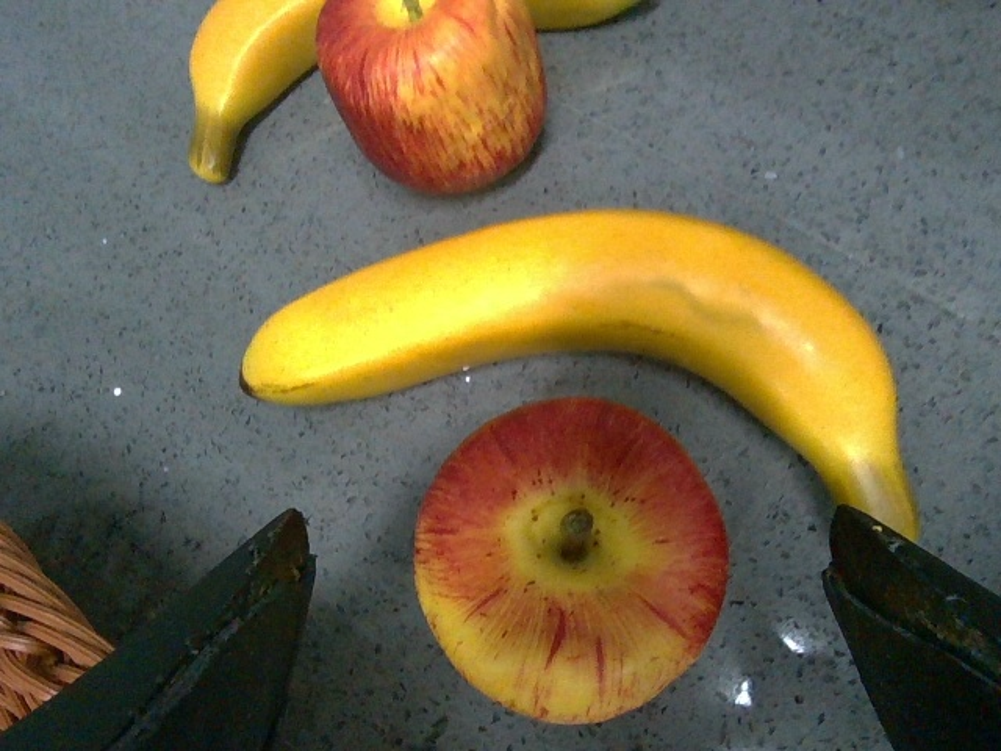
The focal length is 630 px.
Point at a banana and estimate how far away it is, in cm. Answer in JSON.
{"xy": [690, 293], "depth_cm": 15.7}
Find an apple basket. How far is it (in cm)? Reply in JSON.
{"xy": [50, 645], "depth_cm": 12.9}
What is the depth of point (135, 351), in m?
0.236
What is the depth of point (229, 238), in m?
0.248
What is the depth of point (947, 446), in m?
0.167
